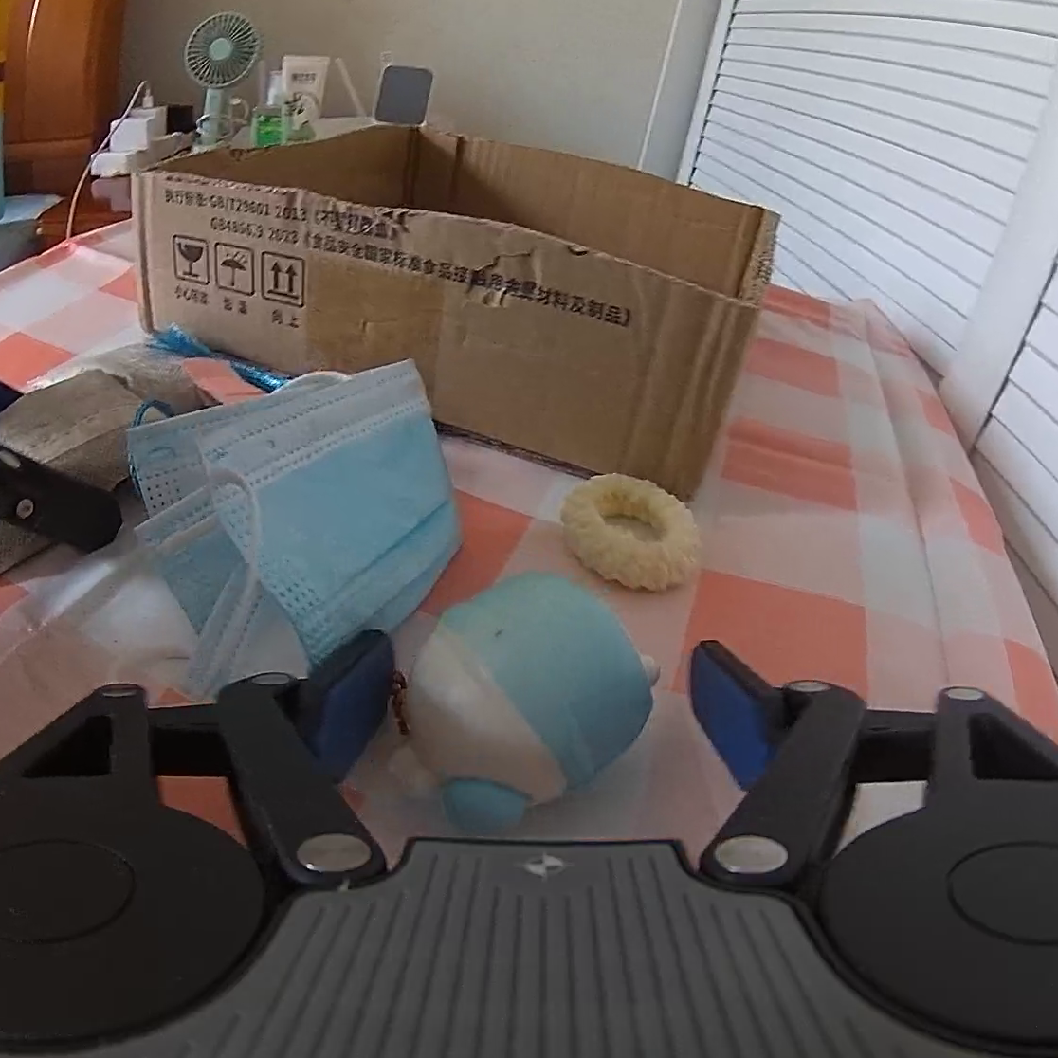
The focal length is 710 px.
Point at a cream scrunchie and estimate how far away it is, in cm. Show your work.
Pixel: (612, 552)
Edge pixels: (562, 509), (699, 554)
Apparent size = sqrt((699 - 562)**2 + (554 - 509)**2) = 144 px
Actual size ~ 4.4 cm
Distance from the camera = focal length * actual size / apparent size = 710 * 4.4 / 144 = 21.7 cm
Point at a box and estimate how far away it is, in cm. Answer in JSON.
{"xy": [575, 307], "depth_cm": 21.4}
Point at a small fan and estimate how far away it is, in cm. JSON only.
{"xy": [223, 50], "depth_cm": 69.4}
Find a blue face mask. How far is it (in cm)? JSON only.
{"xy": [254, 538], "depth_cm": 12.4}
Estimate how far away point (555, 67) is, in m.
0.926
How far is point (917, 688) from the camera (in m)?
0.183
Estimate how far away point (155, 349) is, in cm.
25.0
